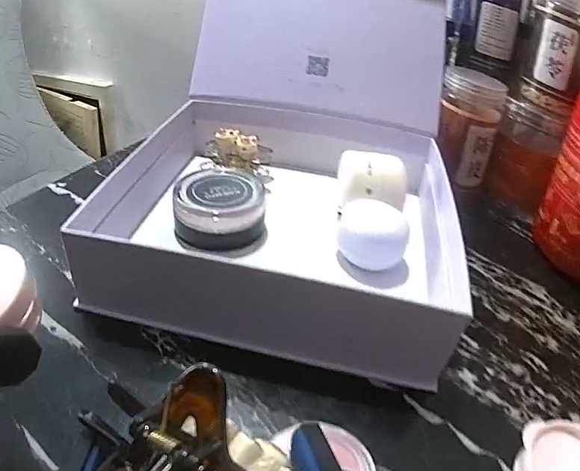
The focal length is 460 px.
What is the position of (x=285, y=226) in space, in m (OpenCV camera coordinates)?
(-0.003, -0.006, 0.346)

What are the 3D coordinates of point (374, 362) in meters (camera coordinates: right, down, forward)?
(0.047, 0.067, 0.239)

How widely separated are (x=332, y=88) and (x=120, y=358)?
0.939ft

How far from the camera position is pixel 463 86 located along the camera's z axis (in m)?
0.363

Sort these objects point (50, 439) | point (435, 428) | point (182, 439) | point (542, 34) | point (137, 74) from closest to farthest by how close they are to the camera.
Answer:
point (182, 439) < point (50, 439) < point (435, 428) < point (542, 34) < point (137, 74)

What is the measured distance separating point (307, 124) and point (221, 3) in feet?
0.483

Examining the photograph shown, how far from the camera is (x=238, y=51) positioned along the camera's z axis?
40.1 cm

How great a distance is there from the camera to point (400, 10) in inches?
15.19

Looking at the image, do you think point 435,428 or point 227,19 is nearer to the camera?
point 435,428

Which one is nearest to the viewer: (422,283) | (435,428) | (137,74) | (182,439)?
(182,439)

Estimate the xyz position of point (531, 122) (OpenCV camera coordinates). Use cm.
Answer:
(22.1, -10.8, 36.9)

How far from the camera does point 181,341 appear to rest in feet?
0.821

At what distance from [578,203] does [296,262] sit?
24.0 centimetres

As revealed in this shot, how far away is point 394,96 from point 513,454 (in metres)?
0.296

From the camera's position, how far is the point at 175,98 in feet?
2.688

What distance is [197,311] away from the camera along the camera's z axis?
0.242 metres

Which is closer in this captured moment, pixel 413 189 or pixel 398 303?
pixel 398 303

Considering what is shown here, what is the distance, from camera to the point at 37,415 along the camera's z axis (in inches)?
7.72

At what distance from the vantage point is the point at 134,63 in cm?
83.6

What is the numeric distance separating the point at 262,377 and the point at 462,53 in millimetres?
361

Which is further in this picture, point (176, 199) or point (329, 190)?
point (329, 190)

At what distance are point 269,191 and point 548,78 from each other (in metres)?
0.280

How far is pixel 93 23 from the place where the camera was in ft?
2.771
